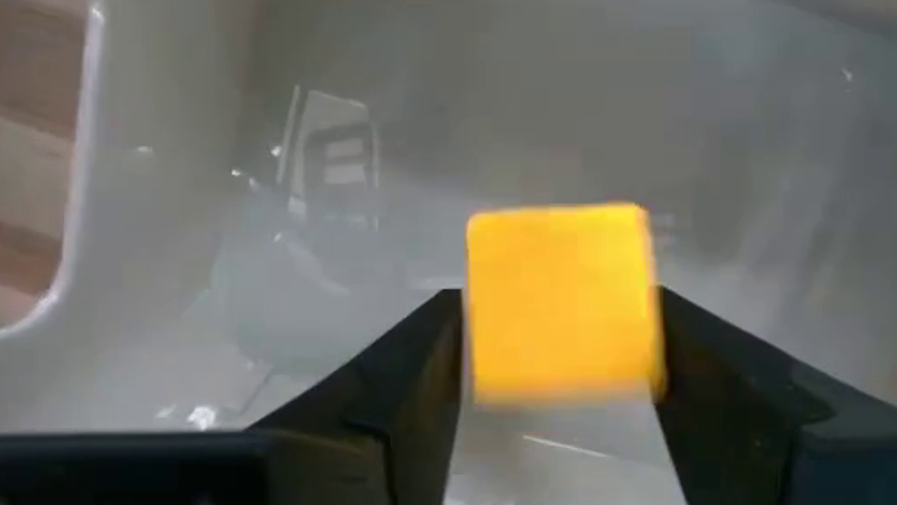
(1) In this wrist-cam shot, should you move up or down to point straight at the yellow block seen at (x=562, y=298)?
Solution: Up.
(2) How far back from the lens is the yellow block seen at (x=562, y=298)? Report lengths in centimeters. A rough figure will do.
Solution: 8 cm.
